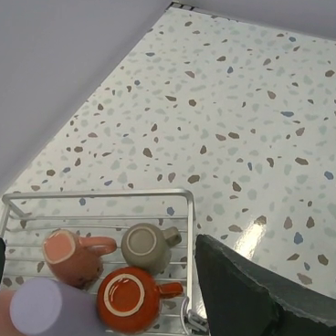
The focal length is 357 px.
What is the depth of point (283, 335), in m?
0.073
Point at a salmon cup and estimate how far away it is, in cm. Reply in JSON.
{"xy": [66, 251], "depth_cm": 44.3}
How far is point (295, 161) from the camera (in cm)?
58.2
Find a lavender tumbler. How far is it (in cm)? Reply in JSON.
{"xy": [52, 315], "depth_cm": 36.4}
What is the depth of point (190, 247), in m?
0.476
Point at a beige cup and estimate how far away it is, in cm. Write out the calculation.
Position in the image: (147, 246)
Edges: (123, 234), (170, 254)
Span in the image = √((170 - 123)² + (254 - 234)²) = 51 px
Physical span ≈ 6.8 cm
Distance from the camera = focal length × physical span / span in the image = 357 × 6.8 / 51 = 47.6 cm
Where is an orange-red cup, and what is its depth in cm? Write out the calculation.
Position in the image: (128, 300)
Edges: (124, 334), (147, 272)
Span in the image = √((147 - 124)² + (334 - 272)²) = 66 px
Physical span ≈ 7.7 cm
Distance from the camera = focal length × physical span / span in the image = 357 × 7.7 / 66 = 41.6 cm
